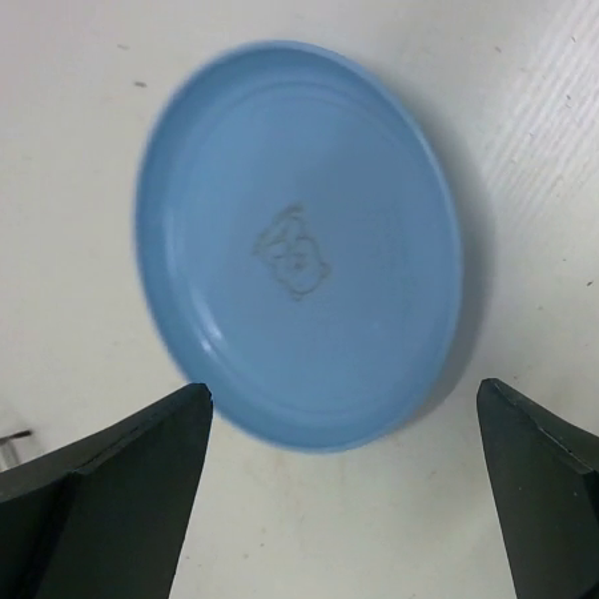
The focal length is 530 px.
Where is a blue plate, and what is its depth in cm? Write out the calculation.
Pixel: (298, 233)
Endpoints: (298, 43), (298, 447)
Size in pixels = 447 - 43 = 404 px
Real size: about 19.1 cm
Distance from the camera = focal length * real size / size in pixels = 530 * 19.1 / 404 = 25.1 cm
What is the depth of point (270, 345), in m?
0.286
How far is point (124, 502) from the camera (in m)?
0.096
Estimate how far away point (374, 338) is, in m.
0.252
